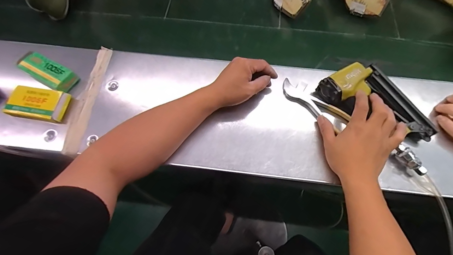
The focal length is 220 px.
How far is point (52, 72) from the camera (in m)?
0.448
